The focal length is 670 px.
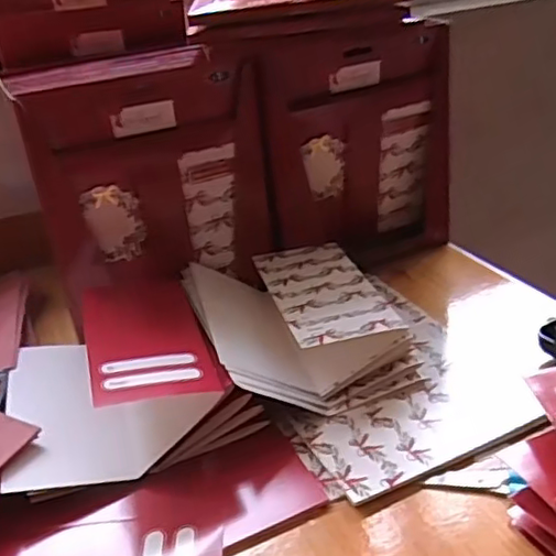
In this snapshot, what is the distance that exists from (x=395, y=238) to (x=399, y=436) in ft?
1.02

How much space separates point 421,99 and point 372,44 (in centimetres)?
7.8

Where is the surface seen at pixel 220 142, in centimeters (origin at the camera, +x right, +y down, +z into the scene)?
(-5.2, -12.4, 61.0)

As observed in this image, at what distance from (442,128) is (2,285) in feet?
1.66

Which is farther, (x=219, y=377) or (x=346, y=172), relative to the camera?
(x=346, y=172)

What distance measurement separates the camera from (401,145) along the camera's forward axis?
27.26 inches

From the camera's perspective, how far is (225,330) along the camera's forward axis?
0.54 meters

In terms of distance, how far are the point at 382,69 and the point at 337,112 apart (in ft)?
0.21

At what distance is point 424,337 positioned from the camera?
59.1cm

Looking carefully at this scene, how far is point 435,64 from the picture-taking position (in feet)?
2.16

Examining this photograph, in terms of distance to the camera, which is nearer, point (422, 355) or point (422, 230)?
point (422, 355)

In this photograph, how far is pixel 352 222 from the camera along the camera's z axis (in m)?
0.70

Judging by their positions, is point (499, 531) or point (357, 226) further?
point (357, 226)

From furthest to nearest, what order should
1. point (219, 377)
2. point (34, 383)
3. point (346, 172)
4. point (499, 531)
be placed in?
point (346, 172) > point (34, 383) > point (219, 377) > point (499, 531)

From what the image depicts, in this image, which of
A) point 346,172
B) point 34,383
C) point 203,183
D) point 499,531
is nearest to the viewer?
point 499,531

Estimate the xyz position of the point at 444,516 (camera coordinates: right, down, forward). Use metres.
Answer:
(0.104, 0.149, 0.420)

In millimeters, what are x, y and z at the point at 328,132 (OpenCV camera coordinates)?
(49, -140, 641)

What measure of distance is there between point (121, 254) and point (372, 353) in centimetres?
24.6

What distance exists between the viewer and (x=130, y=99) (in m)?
0.57

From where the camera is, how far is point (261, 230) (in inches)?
26.04

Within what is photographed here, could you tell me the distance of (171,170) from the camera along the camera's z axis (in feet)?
2.00

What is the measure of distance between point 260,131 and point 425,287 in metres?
0.23

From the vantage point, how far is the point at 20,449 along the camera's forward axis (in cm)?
46.8
